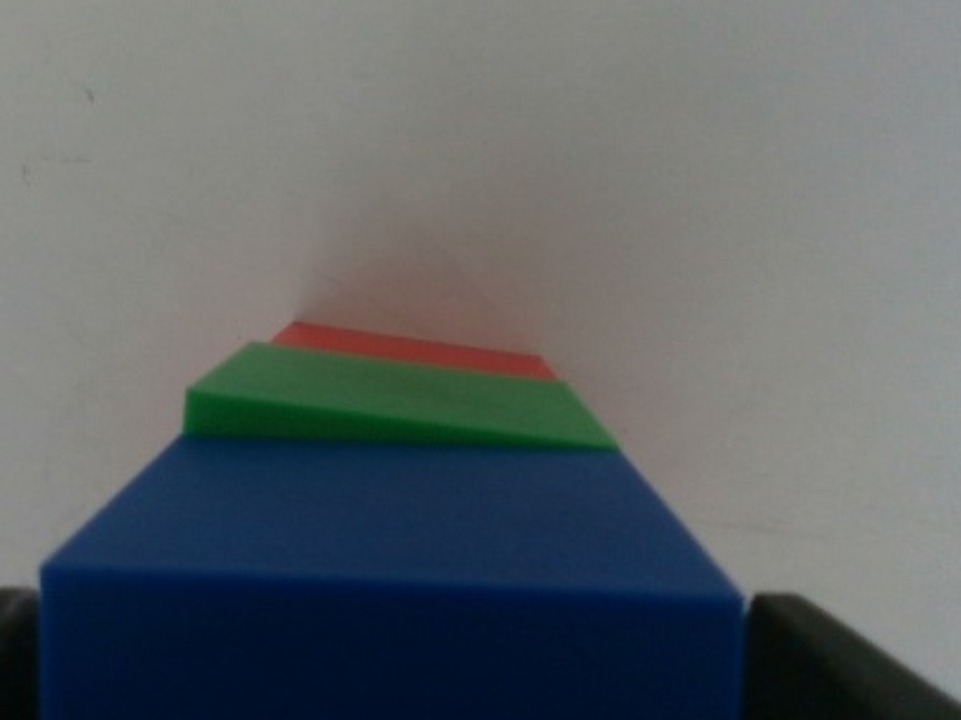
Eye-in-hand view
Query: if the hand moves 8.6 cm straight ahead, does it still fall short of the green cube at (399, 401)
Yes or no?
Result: No
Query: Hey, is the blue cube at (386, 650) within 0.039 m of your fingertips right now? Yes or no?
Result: Yes
